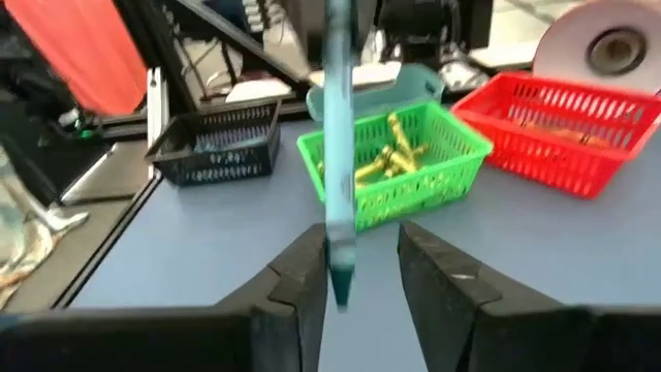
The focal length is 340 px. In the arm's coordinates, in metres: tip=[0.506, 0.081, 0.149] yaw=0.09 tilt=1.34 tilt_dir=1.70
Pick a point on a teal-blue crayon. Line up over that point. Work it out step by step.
Teal-blue crayon: pixel (338, 155)
Where the gripper would land: (362, 241)
Error right in the image ≈ -0.003 m
Error up in the image ≈ 0.006 m
Image right, in the arm's axes = (cos(yaw), sin(yaw)) = (cos(0.09), sin(0.09)) = (0.996, 0.090)
Image up, in the arm's axes = (-sin(yaw), cos(yaw)) = (-0.090, 0.996)
Move = error right × image right + error up × image up = -0.003 × (0.996, 0.090) + 0.006 × (-0.090, 0.996) = (-0.004, 0.006) m
Goal = tip + move = (0.506, 0.081) + (-0.004, 0.006) = (0.502, 0.087) m
Distance to move = √((-0.004)² + 0.006²) = 0.007 m
Lined up to begin with (within 0.02 m)? 0.007 < 0.02, so yes
